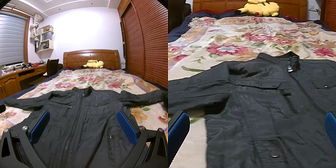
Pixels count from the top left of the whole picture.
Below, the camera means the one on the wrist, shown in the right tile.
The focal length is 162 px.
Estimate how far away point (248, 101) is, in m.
0.360
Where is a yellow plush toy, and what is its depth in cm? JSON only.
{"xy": [259, 7], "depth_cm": 164.0}
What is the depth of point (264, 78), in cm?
44.4
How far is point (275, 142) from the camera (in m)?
0.255
